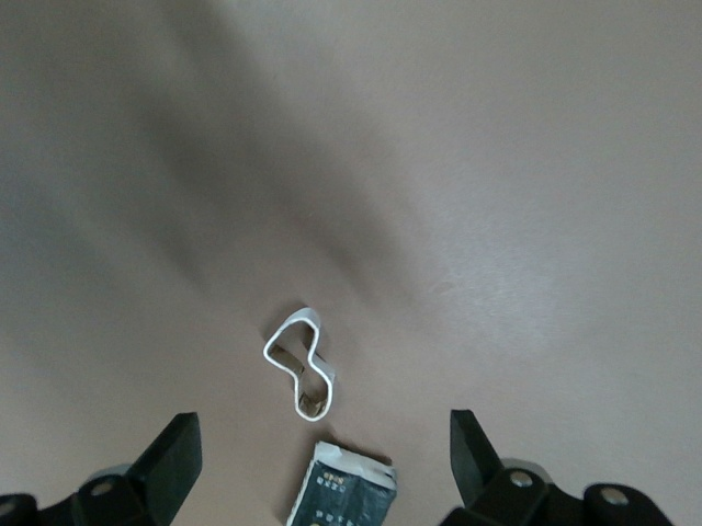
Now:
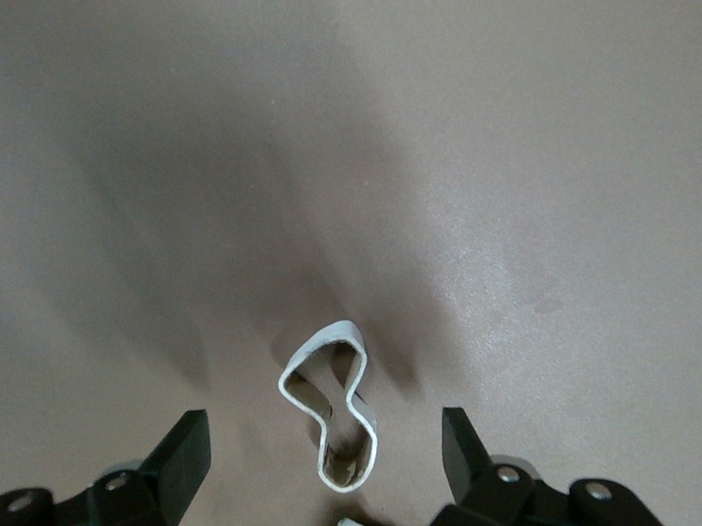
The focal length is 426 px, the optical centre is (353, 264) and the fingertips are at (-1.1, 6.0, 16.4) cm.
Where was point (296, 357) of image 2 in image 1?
[275, 334]
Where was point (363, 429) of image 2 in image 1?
[322, 378]
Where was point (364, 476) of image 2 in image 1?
[326, 408]
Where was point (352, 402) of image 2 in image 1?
[312, 361]
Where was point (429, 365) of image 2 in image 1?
[368, 332]
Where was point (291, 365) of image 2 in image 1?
[272, 339]
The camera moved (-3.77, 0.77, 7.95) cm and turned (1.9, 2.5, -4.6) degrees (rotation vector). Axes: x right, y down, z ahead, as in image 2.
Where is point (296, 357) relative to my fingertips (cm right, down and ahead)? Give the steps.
In image 1: (275, 334)
Lens distortion: small
Without the rotation = (275, 334) rotated by (-1.9, -2.5, 4.6) degrees = (249, 342)
Disparity in x = 249 - 296 = -47 px
Pixels from centre = 249 - 353 = -104 px
Depth = (focal length * move right - pixels from centre * move ahead) / disparity = (426 * (-3.77) - (-104) * 7.95) / (-47) = (-1606.02 - (-826.8)) / (-47) = -779.22 / (-47) = 16.6 cm
Right of the camera = (x - centre x) * depth / focal length = (296 - 353) * 16.6 / 426 = -2.2 cm
Down from the camera = (y - centre y) * depth / focal length = (357 - 264) * 16.6 / 426 = 3.6 cm
Offset = (right, down, depth) - fingertips = (-2.2, 3.6, 16.6) - (-1.1, 6.0, 16.4) = (-1.1, -2.4, 0.2) cm
Between the fingers? no
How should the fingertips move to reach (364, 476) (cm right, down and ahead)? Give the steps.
In image 1: (326, 408)
Lens distortion: small
Without the rotation = (326, 408) rotated by (-1.9, -2.5, 4.6) degrees = (295, 421)
Disparity in x = 295 - 364 = -69 px
Pixels from centre = 295 - 353 = -58 px
Depth = (focal length * move right - pixels from centre * move ahead) / disparity = (426 * (-3.77) - (-58) * 7.95) / (-69) = (-1606.02 - (-461.1)) / (-69) = -1144.92 / (-69) = 16.6 cm
Right of the camera = (x - centre x) * depth / focal length = (364 - 353) * 16.6 / 426 = 0.4 cm
Down from the camera = (y - centre y) * depth / focal length = (476 - 264) * 16.6 / 426 = 8.3 cm
Offset = (right, down, depth) - fingertips = (0.4, 8.3, 16.6) - (-1.1, 6.0, 16.4) = (1.5, 2.3, 0.2) cm
Between the fingers? no
